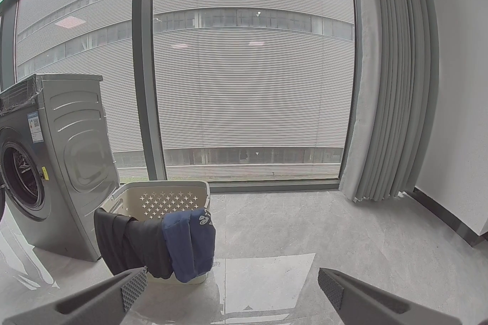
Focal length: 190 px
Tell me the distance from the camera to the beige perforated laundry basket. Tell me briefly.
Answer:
I'd say 77.6 cm.
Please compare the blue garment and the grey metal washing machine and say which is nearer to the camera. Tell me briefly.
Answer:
The blue garment, it seems.
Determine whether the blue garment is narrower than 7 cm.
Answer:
nope
